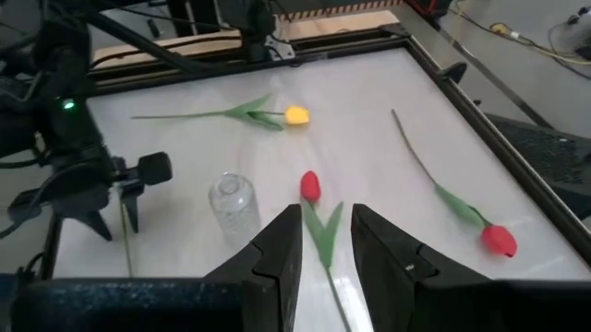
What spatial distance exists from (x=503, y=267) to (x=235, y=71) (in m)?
0.604

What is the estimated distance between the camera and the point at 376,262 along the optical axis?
0.080m

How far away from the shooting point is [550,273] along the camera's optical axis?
413mm

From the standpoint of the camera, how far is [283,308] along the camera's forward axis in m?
0.066

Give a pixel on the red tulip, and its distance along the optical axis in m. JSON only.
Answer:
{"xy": [310, 187], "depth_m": 0.457}

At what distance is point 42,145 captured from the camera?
32.3 centimetres

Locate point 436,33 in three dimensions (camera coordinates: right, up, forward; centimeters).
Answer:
(114.4, 112.9, 247.7)

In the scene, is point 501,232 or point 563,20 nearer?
point 501,232

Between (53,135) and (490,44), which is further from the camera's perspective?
(490,44)

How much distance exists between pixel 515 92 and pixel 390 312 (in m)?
2.552

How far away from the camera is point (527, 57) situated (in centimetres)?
231.0

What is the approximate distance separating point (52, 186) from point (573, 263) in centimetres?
67.6

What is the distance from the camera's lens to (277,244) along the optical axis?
7.2 cm

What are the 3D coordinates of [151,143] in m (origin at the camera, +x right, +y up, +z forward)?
(-0.268, 0.045, 0.537)

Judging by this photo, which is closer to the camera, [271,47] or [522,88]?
[271,47]

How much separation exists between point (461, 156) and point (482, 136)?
0.073 metres

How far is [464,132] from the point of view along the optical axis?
1.870 feet

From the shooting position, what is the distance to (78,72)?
301 millimetres
